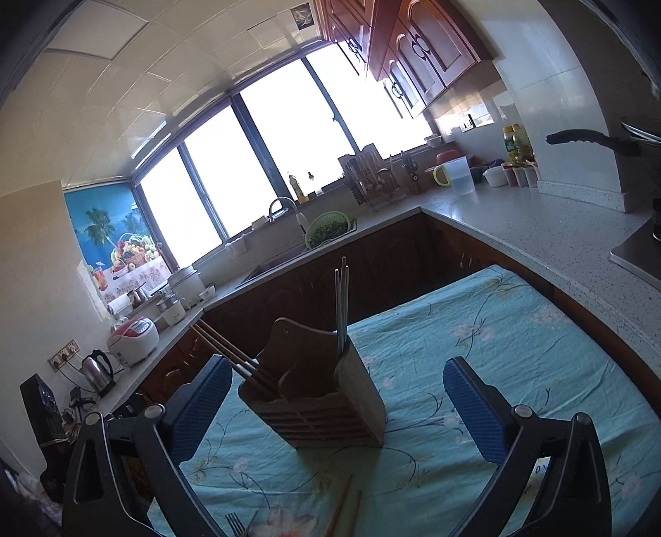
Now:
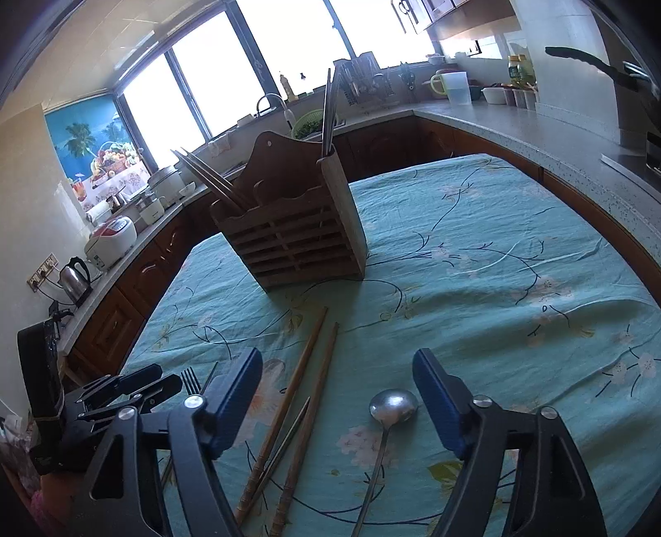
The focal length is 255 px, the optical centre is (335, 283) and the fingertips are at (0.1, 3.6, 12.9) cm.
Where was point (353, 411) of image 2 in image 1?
out of view
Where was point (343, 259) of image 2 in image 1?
[364, 436]
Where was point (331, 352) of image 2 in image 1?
[356, 514]
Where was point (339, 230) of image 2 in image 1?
[358, 420]
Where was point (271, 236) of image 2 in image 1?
[297, 419]
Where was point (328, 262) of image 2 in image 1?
[350, 437]
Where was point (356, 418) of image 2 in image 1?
out of view
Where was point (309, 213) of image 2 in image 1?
[330, 410]
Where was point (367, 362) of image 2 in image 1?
[385, 523]
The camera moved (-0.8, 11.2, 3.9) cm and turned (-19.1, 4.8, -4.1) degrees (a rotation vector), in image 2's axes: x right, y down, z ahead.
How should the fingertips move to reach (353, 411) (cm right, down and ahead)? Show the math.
In image 1: out of view, so can't triangulate
Estimated depth ≈ 17.4 cm
Right of the camera ≈ 1.3 cm
Down from the camera ≈ 9.6 cm
From the fingertips = (right, down, depth) - fingertips = (1.3, 9.6, 17.4) - (0.1, 3.6, 12.9) = (1.2, 6.0, 4.5) cm
Is that point where the fingertips would close? no
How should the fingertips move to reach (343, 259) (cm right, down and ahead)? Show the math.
In image 1: (364, 436)
Lens distortion: too large to triangulate
Estimated depth ≈ 27.2 cm
Right of the camera = (x - centre x) · depth / focal length = (343 - 335) · 27.2 / 255 = 0.9 cm
Down from the camera = (y - centre y) · depth / focal length = (259 - 283) · 27.2 / 255 = -2.6 cm
From the fingertips = (right, down, depth) - fingertips = (0.9, -2.6, 27.2) - (0.1, 3.6, 12.9) = (0.8, -6.2, 14.3) cm
Is that point where the fingertips would close? no
